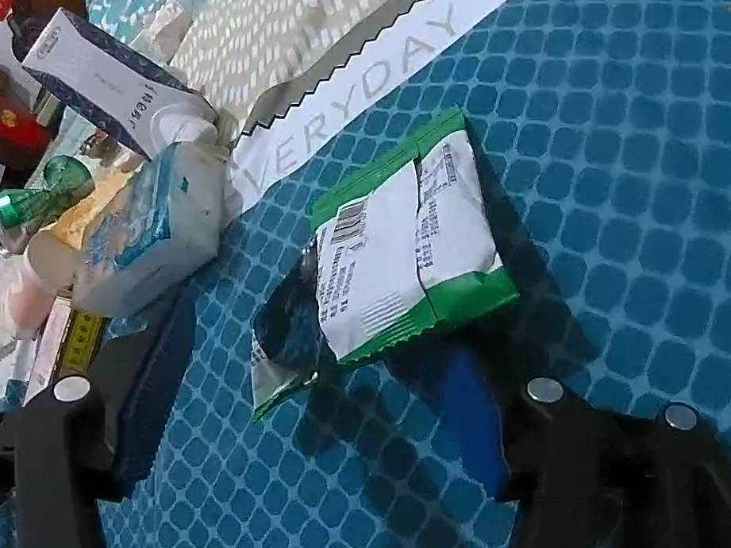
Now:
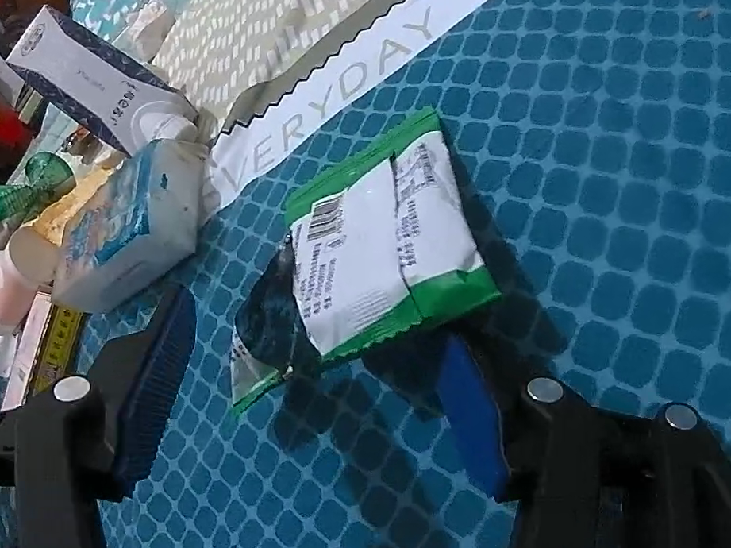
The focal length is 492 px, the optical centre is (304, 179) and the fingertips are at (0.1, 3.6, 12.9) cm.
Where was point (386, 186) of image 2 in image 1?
[410, 187]
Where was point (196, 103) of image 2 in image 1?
[215, 104]
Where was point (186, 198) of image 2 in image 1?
[208, 201]
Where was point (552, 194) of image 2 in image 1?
[583, 196]
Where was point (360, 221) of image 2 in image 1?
[382, 223]
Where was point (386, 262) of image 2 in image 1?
[404, 264]
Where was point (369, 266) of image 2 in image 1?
[387, 268]
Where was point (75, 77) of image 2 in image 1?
[92, 80]
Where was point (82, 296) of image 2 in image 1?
[103, 301]
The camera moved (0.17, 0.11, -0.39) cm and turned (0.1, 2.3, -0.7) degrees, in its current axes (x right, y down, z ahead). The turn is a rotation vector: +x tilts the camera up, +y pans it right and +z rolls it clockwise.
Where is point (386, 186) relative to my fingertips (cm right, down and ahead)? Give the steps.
Same point in image 1: (410, 187)
Lens distortion: small
With the camera's turn undone = (410, 187) rotated by (-0.1, -2.3, 0.7) degrees = (389, 189)
Parallax in x = 389 - 386 = 3 px, too small to triangulate
Estimated depth ≈ 14.5 cm
Right of the camera = (x - centre x) * depth / focal length = (386 - 304) * 14.5 / 492 = 2.4 cm
Down from the camera = (y - centre y) * depth / focal length = (186 - 179) * 14.5 / 492 = 0.2 cm
From the fingertips = (right, down, depth) - fingertips = (2.4, 0.2, 14.5) - (0.1, 3.6, 12.9) = (2.3, -3.4, 1.6) cm
If I closed now, would that point be between the fingertips? no
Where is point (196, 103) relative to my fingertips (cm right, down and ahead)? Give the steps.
Same point in image 1: (215, 104)
Lens distortion: small
With the camera's turn undone = (215, 104) rotated by (-0.1, -2.3, 0.7) degrees = (195, 103)
Parallax in x = 195 - 196 = -1 px, too small to triangulate
Estimated depth ≈ 32.4 cm
Right of the camera ≈ -7.3 cm
Down from the camera ≈ -5.2 cm
From the fingertips = (right, down, depth) - fingertips = (-7.3, -5.2, 32.4) - (0.1, 3.6, 12.9) = (-7.4, -8.8, 19.5) cm
If I closed now, would that point be between the fingertips? no
